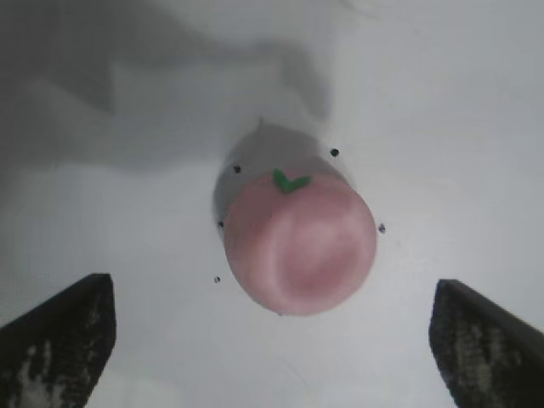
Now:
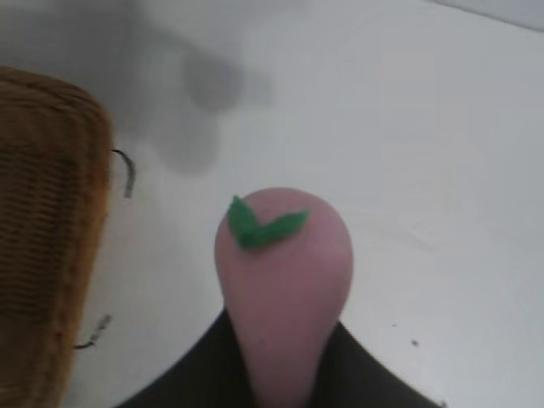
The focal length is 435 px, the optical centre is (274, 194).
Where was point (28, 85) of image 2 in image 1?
out of view
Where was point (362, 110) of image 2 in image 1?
out of view
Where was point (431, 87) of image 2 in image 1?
out of view
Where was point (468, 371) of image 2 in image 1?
[428, 193]
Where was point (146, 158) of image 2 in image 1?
out of view
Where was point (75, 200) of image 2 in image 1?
out of view
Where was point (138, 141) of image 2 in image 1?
out of view
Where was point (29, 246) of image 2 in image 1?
out of view
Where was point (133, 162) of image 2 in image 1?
out of view
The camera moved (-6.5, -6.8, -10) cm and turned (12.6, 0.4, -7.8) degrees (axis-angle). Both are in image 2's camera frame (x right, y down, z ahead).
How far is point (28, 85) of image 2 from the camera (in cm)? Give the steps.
Same point in image 1: out of view, so can't triangulate
Estimated depth ≈ 24.4 cm
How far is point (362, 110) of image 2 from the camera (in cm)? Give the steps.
Same point in image 1: out of view, so can't triangulate
Estimated depth ≈ 31.5 cm
